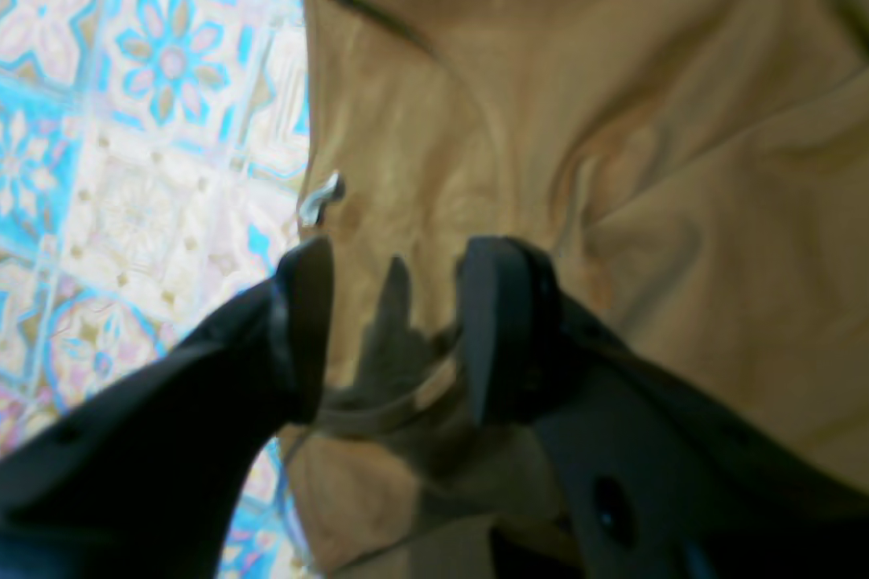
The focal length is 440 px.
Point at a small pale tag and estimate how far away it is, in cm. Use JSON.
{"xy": [319, 198], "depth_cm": 22.4}
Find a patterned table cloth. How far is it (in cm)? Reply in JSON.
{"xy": [10, 162], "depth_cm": 26.2}
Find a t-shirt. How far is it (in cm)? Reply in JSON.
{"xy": [615, 200], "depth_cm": 19.6}
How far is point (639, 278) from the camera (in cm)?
19.0
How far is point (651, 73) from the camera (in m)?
0.186
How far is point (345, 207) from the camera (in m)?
0.222
